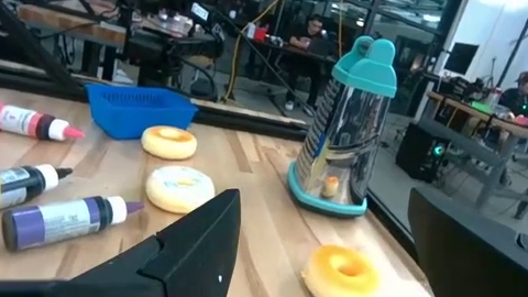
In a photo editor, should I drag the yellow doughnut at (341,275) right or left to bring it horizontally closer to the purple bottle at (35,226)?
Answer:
left
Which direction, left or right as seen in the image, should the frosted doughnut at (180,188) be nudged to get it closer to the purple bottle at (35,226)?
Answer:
left
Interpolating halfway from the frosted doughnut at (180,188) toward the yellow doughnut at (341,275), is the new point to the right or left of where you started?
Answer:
right
